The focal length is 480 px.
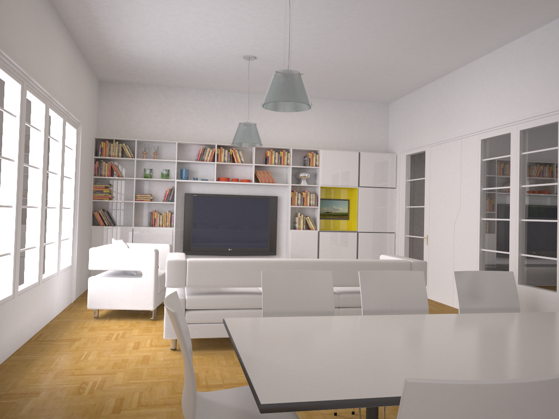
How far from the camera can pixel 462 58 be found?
6.64 meters

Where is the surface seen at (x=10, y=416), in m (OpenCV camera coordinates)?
(-1.67, 1.34, 2.99)

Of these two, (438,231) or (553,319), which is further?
(438,231)

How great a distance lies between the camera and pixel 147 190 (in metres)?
8.39

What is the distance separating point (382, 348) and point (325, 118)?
7.42 meters

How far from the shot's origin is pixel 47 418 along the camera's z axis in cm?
298

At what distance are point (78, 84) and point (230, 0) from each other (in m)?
2.81

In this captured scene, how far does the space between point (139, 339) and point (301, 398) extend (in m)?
3.75

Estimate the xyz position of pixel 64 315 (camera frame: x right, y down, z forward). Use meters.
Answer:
(-2.59, 1.40, 5.84)

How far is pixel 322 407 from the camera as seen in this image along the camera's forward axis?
1494 mm

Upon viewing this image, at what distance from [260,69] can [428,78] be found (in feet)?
8.70

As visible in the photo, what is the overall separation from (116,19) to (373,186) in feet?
17.2

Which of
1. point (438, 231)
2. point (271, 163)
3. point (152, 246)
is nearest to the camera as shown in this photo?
point (152, 246)

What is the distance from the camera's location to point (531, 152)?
565 cm

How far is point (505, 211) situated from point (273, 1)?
12.4ft

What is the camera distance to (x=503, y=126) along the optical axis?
6.07m

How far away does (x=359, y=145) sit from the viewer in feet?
30.5

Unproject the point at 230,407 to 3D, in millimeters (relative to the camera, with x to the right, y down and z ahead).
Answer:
(-211, 890, 2066)

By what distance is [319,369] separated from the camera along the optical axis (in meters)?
1.80

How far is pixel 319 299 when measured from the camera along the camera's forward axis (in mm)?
3132

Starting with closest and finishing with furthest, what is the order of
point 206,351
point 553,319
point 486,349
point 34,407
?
point 486,349, point 553,319, point 34,407, point 206,351

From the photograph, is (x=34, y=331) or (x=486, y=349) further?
(x=34, y=331)

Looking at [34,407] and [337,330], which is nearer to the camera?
[337,330]
